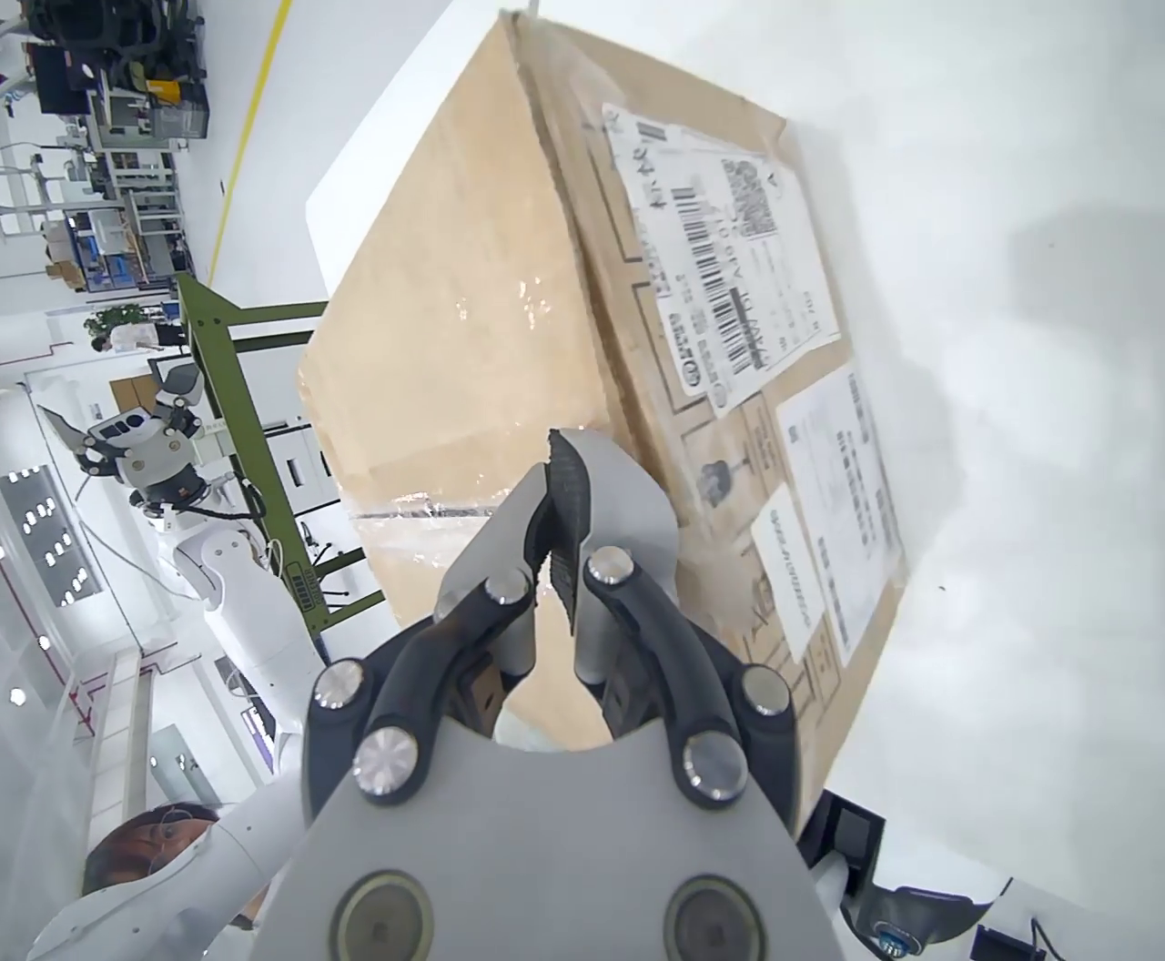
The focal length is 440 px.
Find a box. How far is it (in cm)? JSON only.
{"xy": [592, 241], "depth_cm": 10.2}
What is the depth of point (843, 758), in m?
0.279
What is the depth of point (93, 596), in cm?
473.8
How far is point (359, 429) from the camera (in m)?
0.244
